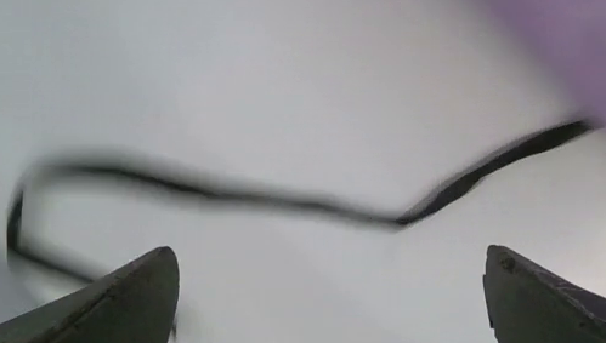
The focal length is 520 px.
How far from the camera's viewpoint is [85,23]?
1.525 feet

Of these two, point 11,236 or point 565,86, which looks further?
point 11,236

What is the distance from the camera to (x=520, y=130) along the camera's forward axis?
1.221 ft

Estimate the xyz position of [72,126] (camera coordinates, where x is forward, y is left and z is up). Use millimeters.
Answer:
(486, 208, 40)

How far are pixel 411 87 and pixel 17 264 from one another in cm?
42.1

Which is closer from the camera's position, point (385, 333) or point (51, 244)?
point (385, 333)

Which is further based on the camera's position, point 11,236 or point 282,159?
point 11,236

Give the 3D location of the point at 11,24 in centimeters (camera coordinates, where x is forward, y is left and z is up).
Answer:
(48.7, 26.0, 13.1)

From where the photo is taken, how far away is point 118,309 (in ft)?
0.358

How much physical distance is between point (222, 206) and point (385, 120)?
15.9 cm

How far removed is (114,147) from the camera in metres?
0.476

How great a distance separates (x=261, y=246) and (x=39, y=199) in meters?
0.227

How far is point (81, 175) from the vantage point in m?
0.491

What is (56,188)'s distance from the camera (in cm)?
50.3

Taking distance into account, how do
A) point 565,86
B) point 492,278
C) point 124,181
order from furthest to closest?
point 124,181 → point 565,86 → point 492,278

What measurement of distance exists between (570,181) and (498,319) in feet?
0.906

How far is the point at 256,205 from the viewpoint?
17.51 inches

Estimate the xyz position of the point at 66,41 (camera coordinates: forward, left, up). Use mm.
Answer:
(473, 206, 113)

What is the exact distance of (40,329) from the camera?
3.53 inches

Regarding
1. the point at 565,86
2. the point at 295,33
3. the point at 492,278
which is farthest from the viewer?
the point at 295,33

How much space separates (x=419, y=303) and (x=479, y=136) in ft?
0.468

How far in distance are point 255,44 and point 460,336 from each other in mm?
287

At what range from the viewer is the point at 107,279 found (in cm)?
11.9
